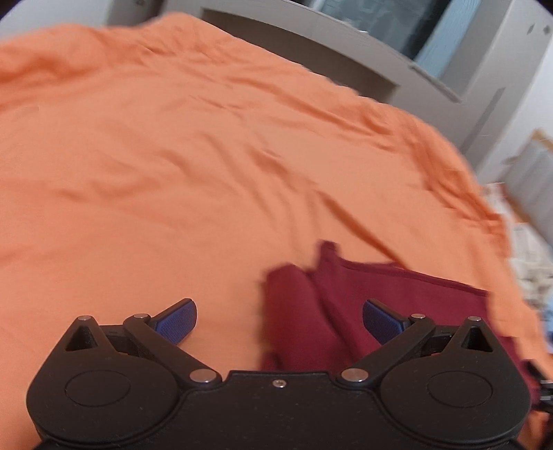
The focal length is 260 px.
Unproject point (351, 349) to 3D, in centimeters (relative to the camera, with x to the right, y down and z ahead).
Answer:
(5.6, 8.6, 18.4)

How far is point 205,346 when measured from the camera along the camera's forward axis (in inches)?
6.38

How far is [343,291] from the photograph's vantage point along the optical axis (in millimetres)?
241

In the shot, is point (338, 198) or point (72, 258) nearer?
point (72, 258)

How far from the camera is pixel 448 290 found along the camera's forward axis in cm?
31.6

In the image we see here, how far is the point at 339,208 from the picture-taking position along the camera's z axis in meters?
0.359

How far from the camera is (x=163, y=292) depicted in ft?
0.591

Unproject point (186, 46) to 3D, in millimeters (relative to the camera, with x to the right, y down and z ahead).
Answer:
(-334, -684, 689)

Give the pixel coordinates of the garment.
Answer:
(390, 305)

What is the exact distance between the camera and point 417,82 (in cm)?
129.7

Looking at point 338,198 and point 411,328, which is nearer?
point 411,328

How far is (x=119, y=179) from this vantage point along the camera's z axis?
0.765 ft

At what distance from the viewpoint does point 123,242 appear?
7.57 inches

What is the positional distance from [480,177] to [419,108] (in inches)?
32.07

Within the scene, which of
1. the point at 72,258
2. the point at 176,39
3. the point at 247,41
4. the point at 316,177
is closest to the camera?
the point at 72,258

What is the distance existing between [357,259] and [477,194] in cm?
74.4

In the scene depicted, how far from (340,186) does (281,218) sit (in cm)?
14.9

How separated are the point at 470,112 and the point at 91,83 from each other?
2129 mm
